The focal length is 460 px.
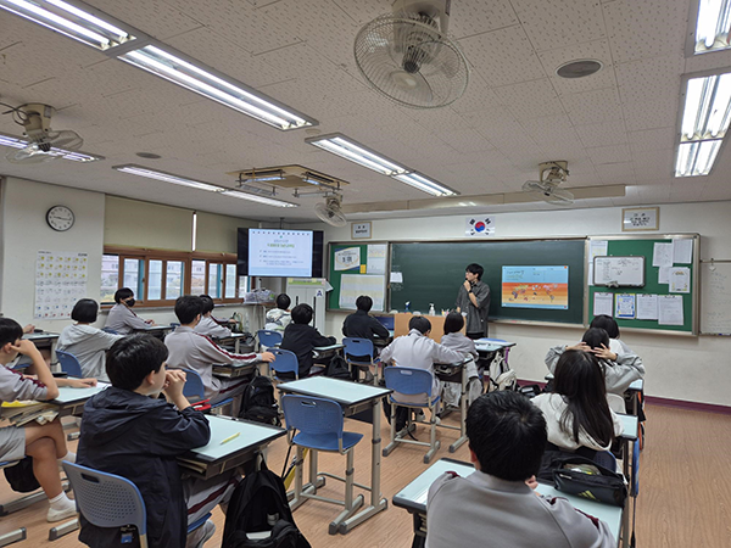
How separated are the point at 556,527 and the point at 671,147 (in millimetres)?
3421

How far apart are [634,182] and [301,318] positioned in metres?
3.64

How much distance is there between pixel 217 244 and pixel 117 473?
21.7 feet

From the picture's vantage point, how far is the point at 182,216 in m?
7.31

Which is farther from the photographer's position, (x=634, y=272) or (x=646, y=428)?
(x=634, y=272)

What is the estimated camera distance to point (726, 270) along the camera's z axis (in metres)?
5.39

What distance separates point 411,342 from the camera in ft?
13.3

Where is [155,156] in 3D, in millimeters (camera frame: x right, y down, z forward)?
(-1940, -1085, 4207)

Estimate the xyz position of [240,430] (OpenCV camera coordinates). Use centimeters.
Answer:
(-56, 70, 205)

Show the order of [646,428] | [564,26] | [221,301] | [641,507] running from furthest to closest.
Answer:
[221,301] > [646,428] > [641,507] > [564,26]

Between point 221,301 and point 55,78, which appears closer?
point 55,78

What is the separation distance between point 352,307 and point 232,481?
6166 mm

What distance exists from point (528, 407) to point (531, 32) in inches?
62.5

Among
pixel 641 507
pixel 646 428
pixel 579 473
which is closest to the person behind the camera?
pixel 579 473

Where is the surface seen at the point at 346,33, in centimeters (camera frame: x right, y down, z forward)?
(-8, -105, 200)

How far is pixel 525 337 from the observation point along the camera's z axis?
657cm

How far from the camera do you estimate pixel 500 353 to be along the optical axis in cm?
547

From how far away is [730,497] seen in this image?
10.5 feet

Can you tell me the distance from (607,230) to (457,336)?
9.99ft

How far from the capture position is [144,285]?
22.6ft

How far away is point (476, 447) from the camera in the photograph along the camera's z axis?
118cm

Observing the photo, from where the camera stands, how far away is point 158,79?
99.2 inches

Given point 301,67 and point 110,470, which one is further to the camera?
point 301,67
